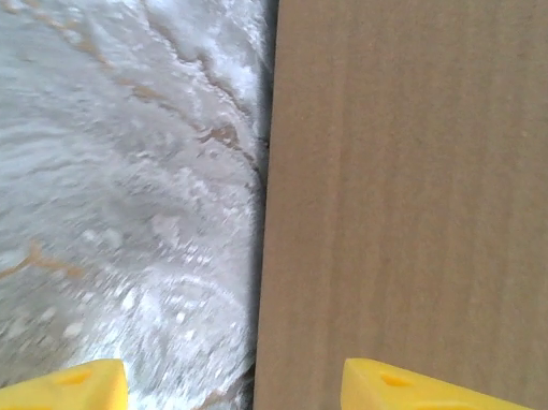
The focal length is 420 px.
Q: in the gripper's own frame, how should the end effector translate to align with the cardboard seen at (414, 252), in inches? A rough figure will do. 2 in to the right / 1 in up
How far must you still advance to be level with the cardboard, in inches? A rough figure will do. 1 in
